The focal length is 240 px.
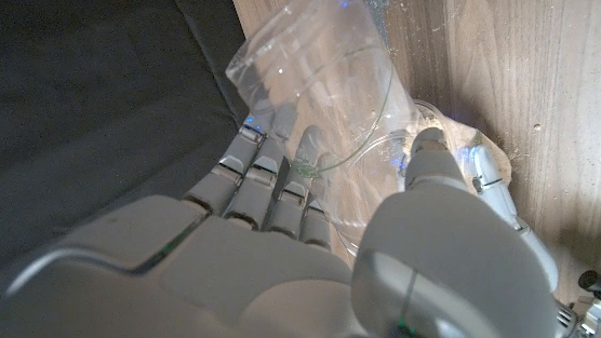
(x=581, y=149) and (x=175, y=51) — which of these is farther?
(x=175, y=51)

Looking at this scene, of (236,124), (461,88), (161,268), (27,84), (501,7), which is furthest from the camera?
(236,124)

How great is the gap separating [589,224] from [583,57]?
0.501 feet

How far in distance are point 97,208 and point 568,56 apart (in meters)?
0.54

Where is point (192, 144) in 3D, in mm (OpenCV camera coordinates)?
(-183, -39, 420)

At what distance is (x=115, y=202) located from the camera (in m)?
0.35

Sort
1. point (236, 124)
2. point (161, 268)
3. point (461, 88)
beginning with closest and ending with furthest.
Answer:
point (161, 268) → point (461, 88) → point (236, 124)

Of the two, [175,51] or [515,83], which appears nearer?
[515,83]

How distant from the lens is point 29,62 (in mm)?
302

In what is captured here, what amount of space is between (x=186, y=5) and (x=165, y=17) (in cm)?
4.1

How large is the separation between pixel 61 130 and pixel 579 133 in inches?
22.26

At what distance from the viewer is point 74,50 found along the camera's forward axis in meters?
0.33

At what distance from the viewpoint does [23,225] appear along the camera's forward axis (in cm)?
29.9

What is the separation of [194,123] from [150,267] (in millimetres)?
405

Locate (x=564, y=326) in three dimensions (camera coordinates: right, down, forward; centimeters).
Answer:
(21.6, 11.9, 18.4)

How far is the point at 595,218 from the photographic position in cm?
22.3

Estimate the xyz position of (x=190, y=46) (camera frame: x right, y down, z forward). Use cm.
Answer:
(-18.2, -18.7, 41.5)

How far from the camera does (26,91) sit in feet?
0.98

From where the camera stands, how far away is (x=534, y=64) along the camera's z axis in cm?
20.9

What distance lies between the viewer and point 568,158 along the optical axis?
0.718 ft

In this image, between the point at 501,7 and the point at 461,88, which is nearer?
the point at 501,7

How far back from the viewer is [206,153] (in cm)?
43.5

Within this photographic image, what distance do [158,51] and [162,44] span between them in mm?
12
